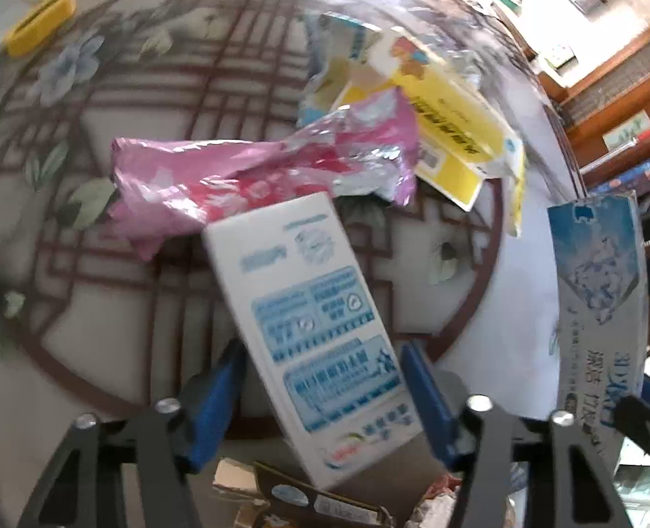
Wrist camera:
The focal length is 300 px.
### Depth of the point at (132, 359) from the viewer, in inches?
The estimated depth of the point at (132, 359) from the camera is 4.6 in.

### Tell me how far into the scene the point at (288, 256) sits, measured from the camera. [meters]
The camera is separated from the point at (288, 256) by 0.110 m.

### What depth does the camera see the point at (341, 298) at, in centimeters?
The z-distance from the camera to the point at (341, 298) is 11.3 cm.

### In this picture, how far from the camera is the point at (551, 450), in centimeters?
In this image, the depth of the point at (551, 450) is roughly 5.0 cm.

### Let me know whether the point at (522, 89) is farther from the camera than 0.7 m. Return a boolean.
False

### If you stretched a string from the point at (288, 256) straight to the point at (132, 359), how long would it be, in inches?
In the real scene, the point at (288, 256) and the point at (132, 359) are separated by 3.6 in, point to point.

